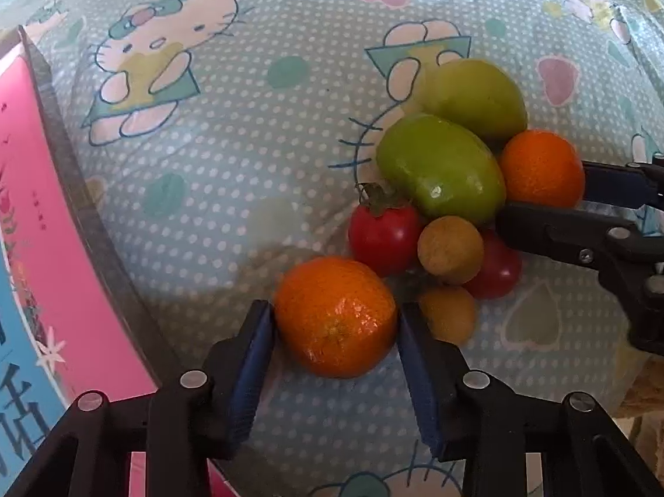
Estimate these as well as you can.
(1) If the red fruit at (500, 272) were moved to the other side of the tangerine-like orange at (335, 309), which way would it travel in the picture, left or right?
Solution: Left.
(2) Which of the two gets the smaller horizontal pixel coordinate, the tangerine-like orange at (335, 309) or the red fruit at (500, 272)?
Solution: The tangerine-like orange.
